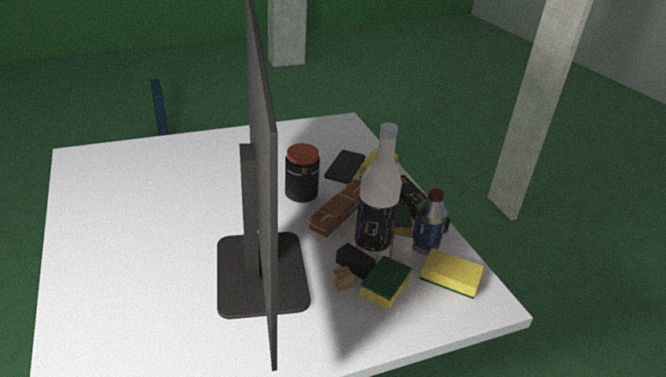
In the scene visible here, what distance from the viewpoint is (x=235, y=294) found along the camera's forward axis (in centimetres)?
94.0

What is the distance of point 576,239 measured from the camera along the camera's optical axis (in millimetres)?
2450

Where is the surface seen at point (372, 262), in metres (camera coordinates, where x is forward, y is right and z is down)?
(0.999, 0.078, 0.145)

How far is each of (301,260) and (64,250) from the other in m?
0.475

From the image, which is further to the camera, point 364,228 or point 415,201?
point 415,201

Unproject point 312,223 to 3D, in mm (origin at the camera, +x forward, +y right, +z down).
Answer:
(1104, -45, 76)

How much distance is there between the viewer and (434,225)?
3.367 feet

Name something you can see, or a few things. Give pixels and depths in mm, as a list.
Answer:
- sponge (386, 282): 959 mm
- phone (345, 166): 1317 mm
- bottle (429, 222): 1024 mm
- cube (342, 278): 961 mm

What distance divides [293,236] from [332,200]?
0.130 metres

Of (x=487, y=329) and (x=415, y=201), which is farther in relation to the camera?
(x=415, y=201)

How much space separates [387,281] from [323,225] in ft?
0.661

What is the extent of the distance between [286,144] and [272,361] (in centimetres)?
80.6

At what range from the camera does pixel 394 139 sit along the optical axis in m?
0.898

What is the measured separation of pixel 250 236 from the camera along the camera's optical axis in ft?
2.969

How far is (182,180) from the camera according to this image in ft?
4.058

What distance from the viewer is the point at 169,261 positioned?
1010 mm

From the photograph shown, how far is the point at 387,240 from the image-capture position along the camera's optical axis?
1.009 meters

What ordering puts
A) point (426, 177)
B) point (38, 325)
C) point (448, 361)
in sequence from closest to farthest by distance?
point (38, 325) < point (448, 361) < point (426, 177)
